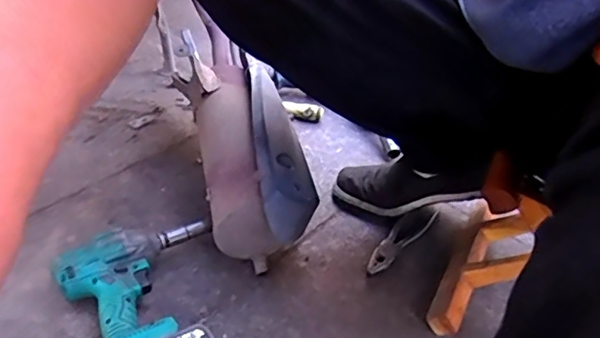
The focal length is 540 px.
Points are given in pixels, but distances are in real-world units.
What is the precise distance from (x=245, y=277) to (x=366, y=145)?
0.41 meters

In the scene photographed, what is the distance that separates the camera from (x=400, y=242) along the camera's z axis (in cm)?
79.5

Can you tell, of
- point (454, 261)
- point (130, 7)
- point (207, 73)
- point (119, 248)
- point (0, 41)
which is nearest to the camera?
point (0, 41)

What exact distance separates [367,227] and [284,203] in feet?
0.68

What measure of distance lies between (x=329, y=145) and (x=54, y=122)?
0.77m

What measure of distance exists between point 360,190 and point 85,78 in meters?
0.62

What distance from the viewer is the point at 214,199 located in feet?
2.33

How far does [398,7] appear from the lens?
0.61 meters

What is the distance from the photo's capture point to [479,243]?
771 millimetres

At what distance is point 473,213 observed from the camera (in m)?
0.86

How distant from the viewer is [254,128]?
75.4cm

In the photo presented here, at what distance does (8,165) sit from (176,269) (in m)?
0.50

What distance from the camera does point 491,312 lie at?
2.344 feet

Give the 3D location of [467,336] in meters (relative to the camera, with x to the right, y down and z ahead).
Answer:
(0.206, 0.207, 0.673)

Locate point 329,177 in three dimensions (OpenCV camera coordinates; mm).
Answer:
(51, 15, 921)

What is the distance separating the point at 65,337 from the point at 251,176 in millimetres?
284

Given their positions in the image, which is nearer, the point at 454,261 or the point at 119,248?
the point at 119,248

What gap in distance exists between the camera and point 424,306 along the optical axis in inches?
27.91

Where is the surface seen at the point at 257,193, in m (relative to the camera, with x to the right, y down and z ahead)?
(-0.052, 0.031, 0.679)

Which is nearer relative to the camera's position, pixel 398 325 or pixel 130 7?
pixel 130 7

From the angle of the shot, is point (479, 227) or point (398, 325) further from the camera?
point (479, 227)

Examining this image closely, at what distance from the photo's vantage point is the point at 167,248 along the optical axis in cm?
71.4

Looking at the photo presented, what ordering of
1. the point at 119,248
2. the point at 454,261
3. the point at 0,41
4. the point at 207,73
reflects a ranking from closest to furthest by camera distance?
the point at 0,41 < the point at 119,248 < the point at 454,261 < the point at 207,73
